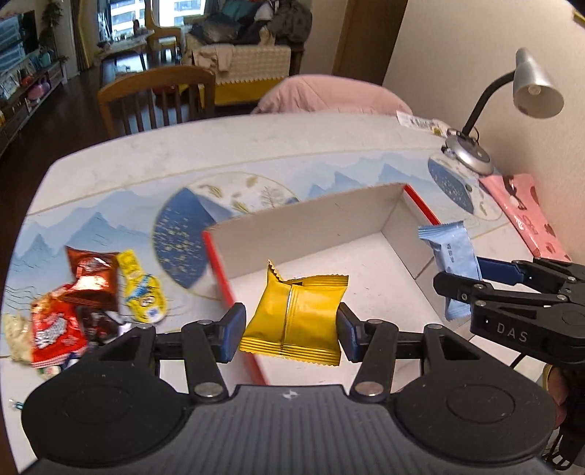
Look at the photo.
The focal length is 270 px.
Input: Give me the depth of point x=157, y=251.
(1) 216.0 cm
(2) 36.0 cm
(3) 118.9 cm
(4) 65.5 cm
Output: (2) 36.0 cm
Input: dist point x=368, y=173 to point x=320, y=375?
(1) 39.9 cm
(2) 77.5 cm
Output: (1) 39.9 cm
Input: What's the camera depth reading for point x=240, y=323?
(1) 24.0 cm
(2) 7.0 cm
(3) 44.5 cm
(4) 13.0 cm
Output: (4) 13.0 cm
Input: How far into the scene is point x=368, y=173, counting from the camera?
(1) 26.1 cm
(2) 52.8 cm
(3) 12.9 cm
(4) 6.4 cm
Output: (2) 52.8 cm
Input: distance camera point x=135, y=161
(1) 174.5 cm
(2) 46.9 cm
(3) 90.4 cm
Output: (2) 46.9 cm
